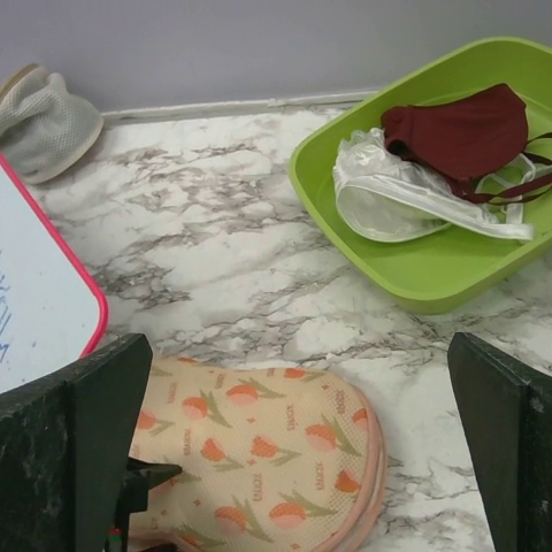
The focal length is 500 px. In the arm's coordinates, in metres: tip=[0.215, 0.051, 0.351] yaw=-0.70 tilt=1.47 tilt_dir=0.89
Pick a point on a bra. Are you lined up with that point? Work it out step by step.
Bra: pixel (391, 201)
Where the gripper would land if lowered vertically: (390, 517)
Offset right in the picture ≈ 0.035 m
Offset up in the picture ≈ 0.297 m
Picture right, in the arm's axes = (cos(yaw), sin(yaw)) = (cos(-0.70), sin(-0.70)) = (0.765, -0.644)
Picture up, in the arm's axes = (-sin(yaw), cos(yaw)) = (0.644, 0.765)
Move = offset right · picture right + offset up · picture up = 0.035 · (0.765, -0.644) + 0.297 · (0.644, 0.765) = (0.218, 0.205) m
New position = tip + move = (0.215, 0.051) + (0.218, 0.205) = (0.433, 0.256) m
Length of the move = √(0.218² + 0.205²) = 0.299 m
Lined up (within 0.02 m)? 0.299 ≥ 0.02, so no
